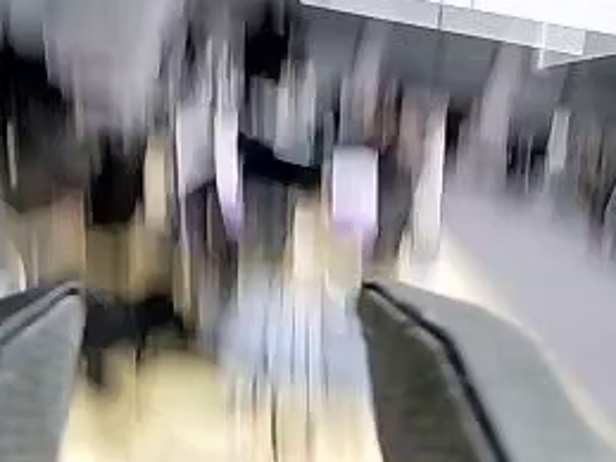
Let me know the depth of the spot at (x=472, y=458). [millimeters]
65 mm
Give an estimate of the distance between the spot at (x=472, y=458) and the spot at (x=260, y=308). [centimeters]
93 cm
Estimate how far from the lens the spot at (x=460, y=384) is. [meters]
0.07 m
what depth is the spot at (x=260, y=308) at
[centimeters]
98 cm
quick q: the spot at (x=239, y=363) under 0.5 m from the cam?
No
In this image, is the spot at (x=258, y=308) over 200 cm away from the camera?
No
